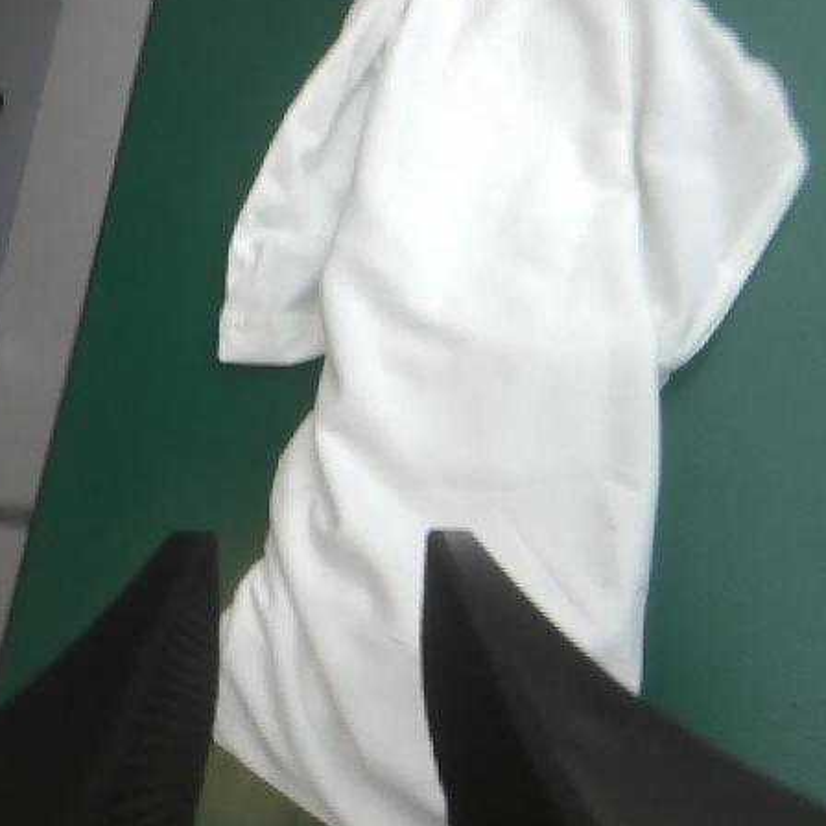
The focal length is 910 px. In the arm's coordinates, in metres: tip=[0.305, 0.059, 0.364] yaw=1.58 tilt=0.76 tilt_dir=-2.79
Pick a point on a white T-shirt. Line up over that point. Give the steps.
White T-shirt: at (509, 327)
Spot straight below the gripper: (536, 648)
Error right in the image ≈ 0.006 m, after correcting for the viewing angle (in raw pixels, the point is left of the landing spot)
Error up in the image ≈ 0.126 m
Image right, in the arm's axes = (cos(yaw), sin(yaw)) = (cos(1.58), sin(1.58)) = (-0.009, 1.000)
Image up, in the arm's axes = (-sin(yaw), cos(yaw)) = (-1.000, -0.009)
Move = error right × image right + error up × image up = 0.006 × (-0.009, 1.000) + 0.126 × (-1.000, -0.009) = (-0.126, 0.005) m
Goal = tip + move = (0.305, 0.059) + (-0.126, 0.005) = (0.179, 0.064) m
Distance to move = √((-0.126)² + 0.005²) = 0.126 m
Lined up before the move (within 0.02 m)? 0.126 ≥ 0.02, so no
